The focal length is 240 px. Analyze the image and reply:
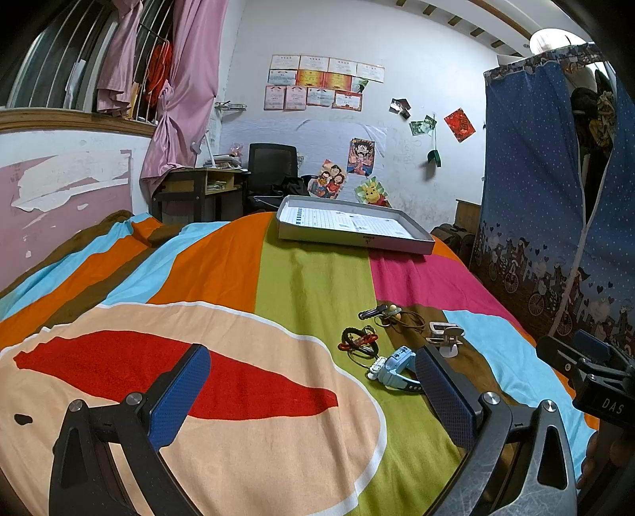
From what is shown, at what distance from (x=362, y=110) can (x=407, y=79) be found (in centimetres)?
69.0

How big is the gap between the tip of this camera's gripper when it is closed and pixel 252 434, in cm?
12.7

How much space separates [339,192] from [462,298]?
2.045 metres

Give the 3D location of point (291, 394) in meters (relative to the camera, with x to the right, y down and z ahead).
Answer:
(-0.023, 0.118, 0.226)

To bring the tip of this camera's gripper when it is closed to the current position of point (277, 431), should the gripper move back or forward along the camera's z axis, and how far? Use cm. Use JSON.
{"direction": "forward", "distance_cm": 5.5}

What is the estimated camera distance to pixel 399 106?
1.942 m

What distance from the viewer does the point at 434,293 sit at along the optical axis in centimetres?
45.2

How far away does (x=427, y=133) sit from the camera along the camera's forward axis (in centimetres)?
203.8

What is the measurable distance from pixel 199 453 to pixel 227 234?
0.447m

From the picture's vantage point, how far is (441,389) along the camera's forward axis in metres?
0.079

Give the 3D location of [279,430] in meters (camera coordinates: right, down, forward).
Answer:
(-0.031, 0.137, 0.187)

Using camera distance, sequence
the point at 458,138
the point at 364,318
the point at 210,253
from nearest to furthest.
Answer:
the point at 364,318, the point at 210,253, the point at 458,138

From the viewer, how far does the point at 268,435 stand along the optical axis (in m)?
0.180

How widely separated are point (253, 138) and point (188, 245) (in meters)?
2.046

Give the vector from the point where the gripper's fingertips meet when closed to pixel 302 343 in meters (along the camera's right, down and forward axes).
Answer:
(-0.014, 0.047, 0.159)

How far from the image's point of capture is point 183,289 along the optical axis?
37.8 cm

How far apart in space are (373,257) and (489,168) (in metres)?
1.199

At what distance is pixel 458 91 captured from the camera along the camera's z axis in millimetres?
1811

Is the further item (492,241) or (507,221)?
(492,241)

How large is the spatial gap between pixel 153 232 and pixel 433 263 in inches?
38.24

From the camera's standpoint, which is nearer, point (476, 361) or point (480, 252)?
point (476, 361)

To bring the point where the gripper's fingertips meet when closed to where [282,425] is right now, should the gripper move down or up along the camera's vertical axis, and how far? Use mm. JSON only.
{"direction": "down", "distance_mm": 101}

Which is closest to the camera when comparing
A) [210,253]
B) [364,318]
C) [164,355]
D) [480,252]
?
[164,355]

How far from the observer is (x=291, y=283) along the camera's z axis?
0.393 meters

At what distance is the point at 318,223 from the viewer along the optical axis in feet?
1.862

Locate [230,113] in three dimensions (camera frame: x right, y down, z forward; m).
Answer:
(-0.843, -1.636, 1.952)

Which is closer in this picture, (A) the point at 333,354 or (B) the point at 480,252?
(A) the point at 333,354
